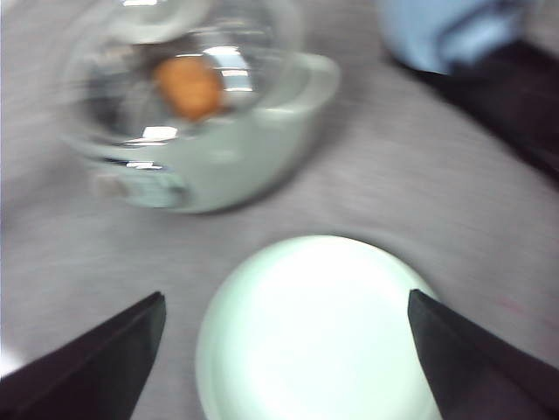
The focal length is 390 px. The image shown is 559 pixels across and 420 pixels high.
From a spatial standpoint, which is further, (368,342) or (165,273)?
(165,273)

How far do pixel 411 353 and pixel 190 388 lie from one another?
194 mm

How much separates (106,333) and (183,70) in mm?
362

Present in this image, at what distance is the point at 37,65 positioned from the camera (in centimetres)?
62.8

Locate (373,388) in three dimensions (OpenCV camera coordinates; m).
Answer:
(0.070, 0.144, 0.320)

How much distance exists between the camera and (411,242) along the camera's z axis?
379mm

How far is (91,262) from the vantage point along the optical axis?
0.434m

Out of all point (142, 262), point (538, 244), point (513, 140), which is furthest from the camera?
point (142, 262)

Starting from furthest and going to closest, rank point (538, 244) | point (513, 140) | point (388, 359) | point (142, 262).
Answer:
point (142, 262) → point (513, 140) → point (538, 244) → point (388, 359)

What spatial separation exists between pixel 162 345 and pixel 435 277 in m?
0.261

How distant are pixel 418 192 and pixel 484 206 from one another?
2.41 inches

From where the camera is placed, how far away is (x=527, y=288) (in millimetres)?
341

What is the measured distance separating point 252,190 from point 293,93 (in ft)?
0.354

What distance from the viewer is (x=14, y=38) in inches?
26.78

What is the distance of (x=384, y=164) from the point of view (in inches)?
16.72

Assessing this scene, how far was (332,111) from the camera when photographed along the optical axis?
473mm

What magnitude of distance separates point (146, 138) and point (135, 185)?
0.179 feet

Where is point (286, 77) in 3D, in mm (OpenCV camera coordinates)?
(0, -114, 344)

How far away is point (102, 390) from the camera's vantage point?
0.290ft

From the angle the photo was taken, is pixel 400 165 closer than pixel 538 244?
No

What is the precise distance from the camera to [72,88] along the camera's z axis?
390 mm

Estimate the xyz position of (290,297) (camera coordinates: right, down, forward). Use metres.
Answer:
(0.003, 0.081, 0.365)
